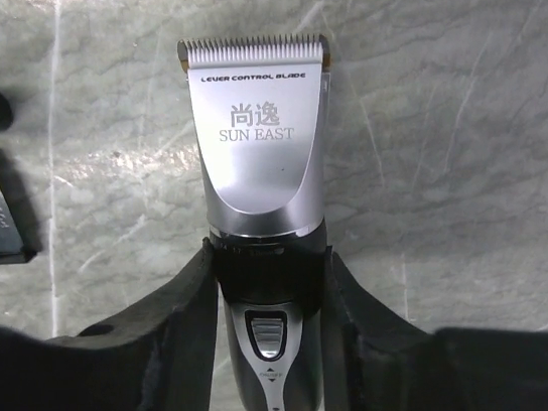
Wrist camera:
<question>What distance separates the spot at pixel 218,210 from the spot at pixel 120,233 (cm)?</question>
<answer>Approximately 7.0cm</answer>
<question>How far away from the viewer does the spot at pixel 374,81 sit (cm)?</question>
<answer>Approximately 13.5cm</answer>
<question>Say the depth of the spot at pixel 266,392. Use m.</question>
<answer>Approximately 0.147m</answer>
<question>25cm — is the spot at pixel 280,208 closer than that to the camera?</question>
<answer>Yes</answer>
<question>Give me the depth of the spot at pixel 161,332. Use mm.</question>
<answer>Approximately 74mm</answer>
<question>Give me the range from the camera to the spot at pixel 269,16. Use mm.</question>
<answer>Approximately 129mm</answer>
